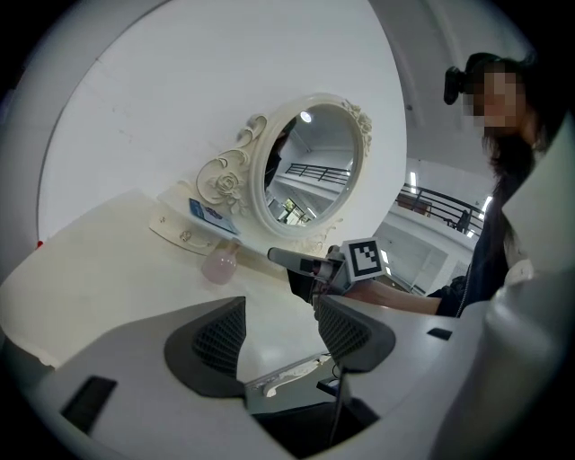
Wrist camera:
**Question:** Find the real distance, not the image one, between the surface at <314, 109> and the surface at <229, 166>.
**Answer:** About 0.374 m.

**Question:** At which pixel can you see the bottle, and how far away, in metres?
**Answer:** <219, 265>, 0.285 m

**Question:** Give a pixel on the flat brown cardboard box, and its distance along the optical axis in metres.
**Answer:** No flat brown cardboard box visible.

